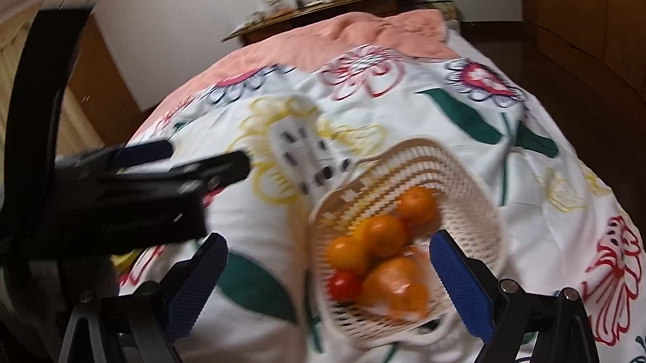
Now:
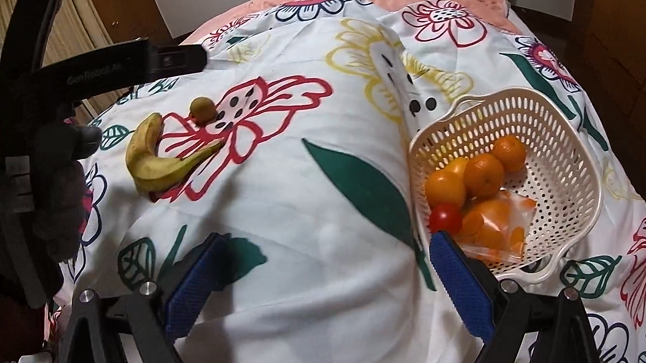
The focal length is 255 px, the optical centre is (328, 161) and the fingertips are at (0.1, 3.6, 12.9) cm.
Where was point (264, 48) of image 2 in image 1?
[187, 143]
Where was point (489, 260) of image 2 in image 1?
[390, 320]
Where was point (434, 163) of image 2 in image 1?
[343, 228]
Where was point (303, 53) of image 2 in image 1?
[212, 147]
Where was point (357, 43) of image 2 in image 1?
[257, 127]
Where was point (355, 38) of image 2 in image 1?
[256, 123]
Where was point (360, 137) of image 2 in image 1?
[234, 231]
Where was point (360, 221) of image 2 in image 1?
[224, 304]
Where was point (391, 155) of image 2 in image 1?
[267, 240]
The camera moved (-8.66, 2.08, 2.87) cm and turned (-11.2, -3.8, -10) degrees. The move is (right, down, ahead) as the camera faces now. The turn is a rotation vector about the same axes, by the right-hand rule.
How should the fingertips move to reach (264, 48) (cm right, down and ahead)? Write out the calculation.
Same point in image 1: (187, 143)
Lens distortion: too large to triangulate
Depth ≈ 30.0 cm
Right of the camera ≈ -8.3 cm
Down from the camera ≈ -14.6 cm
From the fingertips = (right, down, depth) - fingertips = (-8.3, -14.6, 30.0) - (0.1, 3.6, 12.9) = (-8.4, -18.2, 17.1) cm
If I closed now, would that point be between the fingertips? no
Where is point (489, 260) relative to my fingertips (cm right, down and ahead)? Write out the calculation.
Same point in image 1: (390, 320)
Lens distortion: too large to triangulate
Depth ≈ 16.6 cm
Right of the camera ≈ 13.2 cm
Down from the camera ≈ 8.2 cm
From the fingertips = (right, down, depth) - fingertips = (13.2, 8.2, 16.6) - (0.1, 3.6, 12.9) = (13.1, 4.6, 3.7) cm
If I closed now, would that point be between the fingertips? no
